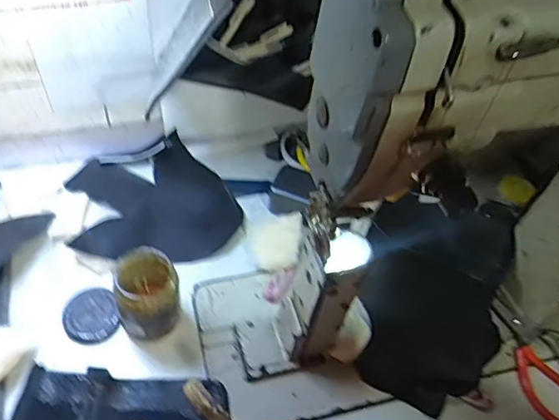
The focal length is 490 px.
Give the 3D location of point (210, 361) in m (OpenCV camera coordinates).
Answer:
(-0.075, 0.165, 0.533)

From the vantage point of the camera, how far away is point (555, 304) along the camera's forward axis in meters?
0.550

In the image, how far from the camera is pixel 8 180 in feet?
2.160

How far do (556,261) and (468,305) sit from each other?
0.340ft

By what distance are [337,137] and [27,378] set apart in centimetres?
40.5

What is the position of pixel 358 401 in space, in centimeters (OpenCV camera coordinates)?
(8.2, 19.9, 52.1)

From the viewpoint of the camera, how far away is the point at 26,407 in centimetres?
46.6

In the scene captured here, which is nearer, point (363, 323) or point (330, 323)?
point (330, 323)

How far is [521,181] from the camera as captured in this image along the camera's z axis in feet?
2.287

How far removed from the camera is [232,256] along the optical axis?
619 mm

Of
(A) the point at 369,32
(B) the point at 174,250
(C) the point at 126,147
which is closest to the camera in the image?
(A) the point at 369,32

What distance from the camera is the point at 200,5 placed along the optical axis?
0.509m

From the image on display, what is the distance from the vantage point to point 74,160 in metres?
0.698

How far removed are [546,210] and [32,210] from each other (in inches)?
23.96

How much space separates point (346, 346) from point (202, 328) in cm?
16.1

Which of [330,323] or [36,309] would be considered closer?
[330,323]

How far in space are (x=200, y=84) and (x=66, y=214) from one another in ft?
0.851

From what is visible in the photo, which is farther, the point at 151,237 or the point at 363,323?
the point at 151,237

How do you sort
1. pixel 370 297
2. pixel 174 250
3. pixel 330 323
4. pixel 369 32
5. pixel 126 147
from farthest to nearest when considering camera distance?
pixel 126 147 > pixel 174 250 > pixel 370 297 > pixel 330 323 > pixel 369 32

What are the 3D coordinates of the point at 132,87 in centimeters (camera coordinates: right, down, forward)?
(-20.0, -16.7, 64.8)

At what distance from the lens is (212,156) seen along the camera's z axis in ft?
2.406

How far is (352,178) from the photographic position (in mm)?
306
